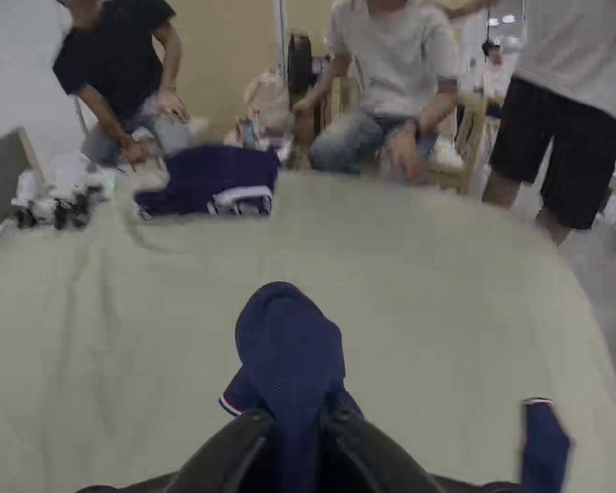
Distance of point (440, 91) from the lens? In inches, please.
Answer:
29.3 inches
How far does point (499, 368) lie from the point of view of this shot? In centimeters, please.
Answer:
25.5 centimeters
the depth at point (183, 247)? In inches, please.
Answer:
17.5 inches
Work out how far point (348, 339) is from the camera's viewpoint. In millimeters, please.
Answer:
299 millimeters
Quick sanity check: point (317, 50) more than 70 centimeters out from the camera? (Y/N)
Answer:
Y
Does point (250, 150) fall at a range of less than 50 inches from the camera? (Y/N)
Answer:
Y
